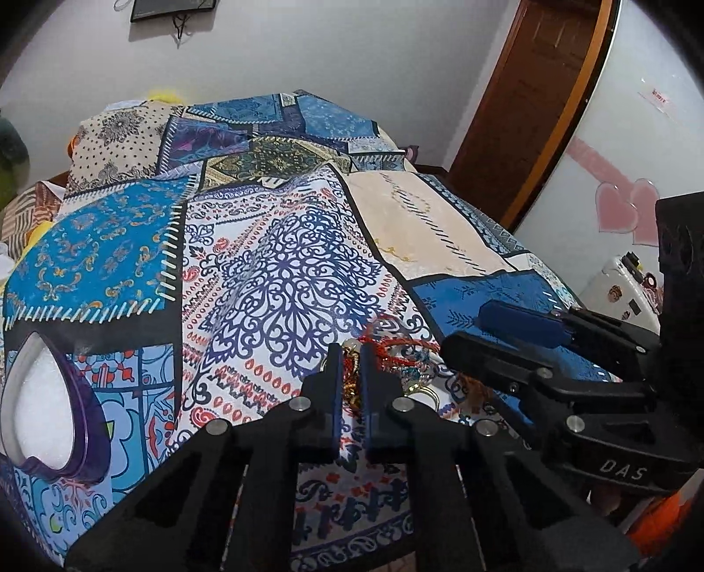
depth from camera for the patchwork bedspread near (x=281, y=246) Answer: Its depth is about 6.7 inches.
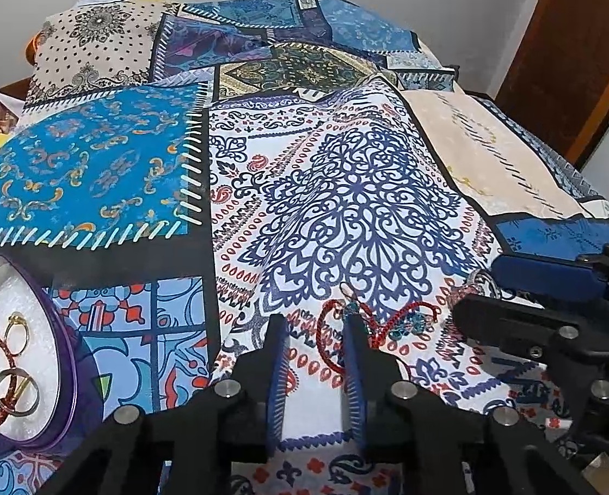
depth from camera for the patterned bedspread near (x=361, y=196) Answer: Its depth is about 6.3 inches.
